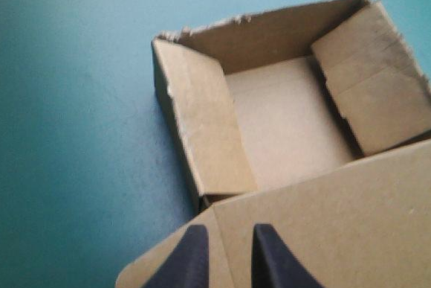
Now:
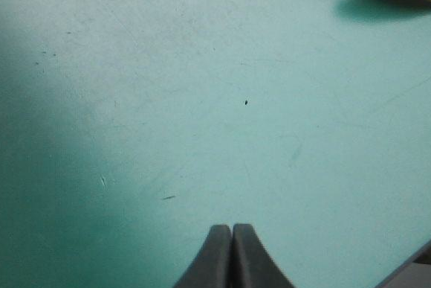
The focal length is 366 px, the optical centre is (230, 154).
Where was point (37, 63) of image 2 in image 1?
[95, 224]
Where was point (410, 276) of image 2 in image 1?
out of view
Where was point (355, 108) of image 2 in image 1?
out of view
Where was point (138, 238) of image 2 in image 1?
out of view
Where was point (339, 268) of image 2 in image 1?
out of view
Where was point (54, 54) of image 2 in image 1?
[110, 218]
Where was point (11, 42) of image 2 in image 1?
[76, 195]
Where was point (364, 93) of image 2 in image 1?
out of view
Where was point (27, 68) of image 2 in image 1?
[87, 228]
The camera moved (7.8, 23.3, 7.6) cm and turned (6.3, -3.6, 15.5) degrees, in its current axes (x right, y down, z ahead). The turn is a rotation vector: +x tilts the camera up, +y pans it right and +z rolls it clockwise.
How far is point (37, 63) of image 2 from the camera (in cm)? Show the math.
Same point in image 1: (95, 224)
Lens distortion: small
Corrected for the turn = (95, 224) rotated by (-6.3, 3.6, -15.5) degrees = (146, 296)
Shift in y = 296 - 63 = 233 px
Pixels from centre = 296 - 154 = 142 px
Depth = (focal length · move down - pixels from centre · move ahead) / shift = (366 · 23.3 - 142 · 7.6) / 233 = (8527.8 - 1079.2) / 233 = 7448.6 / 233 = 32.0 cm
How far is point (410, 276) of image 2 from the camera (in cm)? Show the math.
Same point in image 1: out of view, so can't triangulate
Depth ≈ 22.9 cm
